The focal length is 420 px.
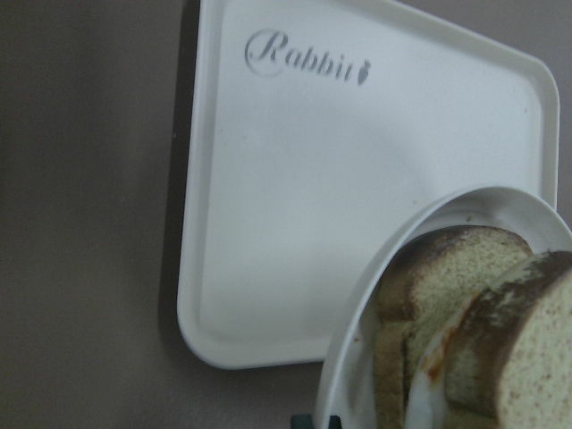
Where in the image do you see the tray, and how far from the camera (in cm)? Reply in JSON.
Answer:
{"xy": [294, 205], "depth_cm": 25.0}

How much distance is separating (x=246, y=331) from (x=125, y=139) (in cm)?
12.1

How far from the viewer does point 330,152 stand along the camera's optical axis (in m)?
0.262

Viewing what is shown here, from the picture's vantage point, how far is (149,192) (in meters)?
0.214

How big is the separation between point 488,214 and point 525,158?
0.165 metres

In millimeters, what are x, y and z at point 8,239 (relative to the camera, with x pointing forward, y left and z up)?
(187, 126, -10)

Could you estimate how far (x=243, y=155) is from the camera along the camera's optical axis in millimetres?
236

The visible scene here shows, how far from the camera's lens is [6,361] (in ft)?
0.613

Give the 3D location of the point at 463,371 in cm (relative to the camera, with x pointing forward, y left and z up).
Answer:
(14.0, -6.0, -5.2)

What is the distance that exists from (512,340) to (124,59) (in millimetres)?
209

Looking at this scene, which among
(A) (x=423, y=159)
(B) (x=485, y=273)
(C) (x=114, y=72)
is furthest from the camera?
(A) (x=423, y=159)

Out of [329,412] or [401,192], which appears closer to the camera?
[329,412]

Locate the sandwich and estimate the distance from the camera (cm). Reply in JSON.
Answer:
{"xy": [465, 339], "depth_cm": 14.5}

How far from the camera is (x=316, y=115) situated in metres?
0.258

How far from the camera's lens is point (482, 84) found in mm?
324

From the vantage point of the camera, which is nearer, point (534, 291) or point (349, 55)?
point (534, 291)

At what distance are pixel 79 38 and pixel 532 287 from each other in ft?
0.731

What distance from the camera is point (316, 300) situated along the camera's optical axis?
256 mm

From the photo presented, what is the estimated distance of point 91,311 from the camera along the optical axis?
202 mm
